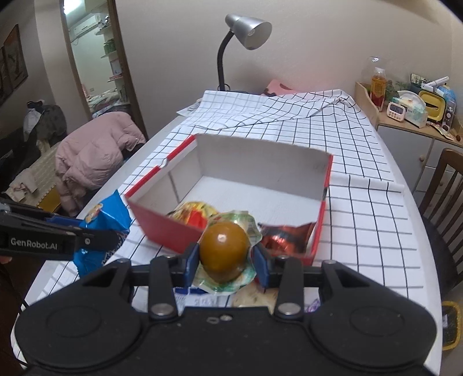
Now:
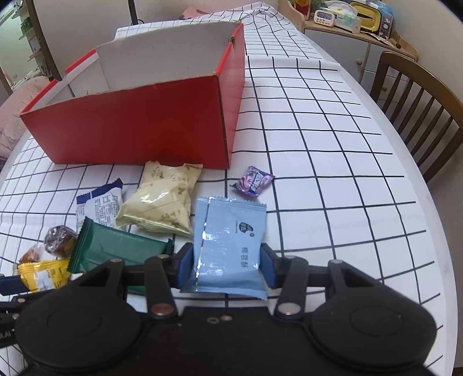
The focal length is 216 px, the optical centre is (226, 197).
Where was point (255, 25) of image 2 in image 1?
[335, 117]
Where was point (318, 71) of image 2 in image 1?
[385, 192]
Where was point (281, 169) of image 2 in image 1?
hidden
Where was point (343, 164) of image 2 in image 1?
hidden
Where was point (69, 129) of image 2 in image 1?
[178, 235]
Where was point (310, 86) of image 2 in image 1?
[375, 214]
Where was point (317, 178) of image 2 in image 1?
hidden
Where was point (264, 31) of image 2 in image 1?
[342, 126]
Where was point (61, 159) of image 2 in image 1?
[157, 241]
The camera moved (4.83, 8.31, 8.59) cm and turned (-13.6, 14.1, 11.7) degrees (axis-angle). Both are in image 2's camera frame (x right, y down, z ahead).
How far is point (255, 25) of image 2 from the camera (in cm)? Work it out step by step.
In image 1: (335, 117)
Lens distortion: too large to triangulate
Depth ≈ 55.6 cm
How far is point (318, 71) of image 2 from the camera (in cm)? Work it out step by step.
In image 1: (385, 192)
Lens distortion: too large to triangulate
Depth ≈ 35.0 cm
